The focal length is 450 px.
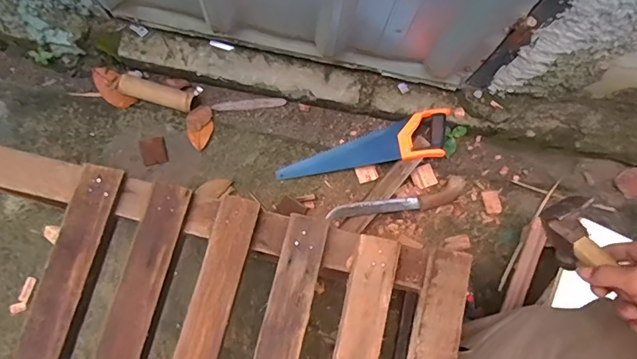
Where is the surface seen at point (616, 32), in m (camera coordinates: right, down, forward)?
(0.525, -0.260, 0.792)

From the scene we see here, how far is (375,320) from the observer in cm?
61.7

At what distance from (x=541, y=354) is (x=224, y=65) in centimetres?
89.2

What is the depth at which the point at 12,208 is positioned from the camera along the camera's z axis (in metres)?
1.062

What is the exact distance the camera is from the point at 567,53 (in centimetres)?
86.7

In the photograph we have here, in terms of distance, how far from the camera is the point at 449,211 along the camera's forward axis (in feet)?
3.635

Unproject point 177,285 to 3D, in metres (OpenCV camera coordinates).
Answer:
(-0.330, 0.247, 1.048)

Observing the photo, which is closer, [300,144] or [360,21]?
[360,21]

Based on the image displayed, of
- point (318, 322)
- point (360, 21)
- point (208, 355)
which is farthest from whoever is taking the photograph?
point (318, 322)

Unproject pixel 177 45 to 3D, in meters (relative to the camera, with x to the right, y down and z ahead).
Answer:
(-0.345, -0.328, 1.097)

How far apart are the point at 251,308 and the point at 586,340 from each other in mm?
689

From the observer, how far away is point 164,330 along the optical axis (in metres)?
1.026

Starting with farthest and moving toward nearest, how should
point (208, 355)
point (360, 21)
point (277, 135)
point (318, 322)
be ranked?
point (277, 135) > point (318, 322) > point (360, 21) > point (208, 355)

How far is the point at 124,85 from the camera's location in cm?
110.7

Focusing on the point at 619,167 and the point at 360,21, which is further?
the point at 619,167

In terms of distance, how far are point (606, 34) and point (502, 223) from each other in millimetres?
477

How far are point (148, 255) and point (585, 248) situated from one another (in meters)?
0.548

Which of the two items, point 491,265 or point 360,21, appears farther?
point 491,265

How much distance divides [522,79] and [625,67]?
0.190 metres

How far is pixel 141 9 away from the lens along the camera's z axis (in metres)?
1.023

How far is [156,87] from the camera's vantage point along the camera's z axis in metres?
1.106

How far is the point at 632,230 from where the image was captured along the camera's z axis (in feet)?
3.645

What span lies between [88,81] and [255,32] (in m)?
0.475
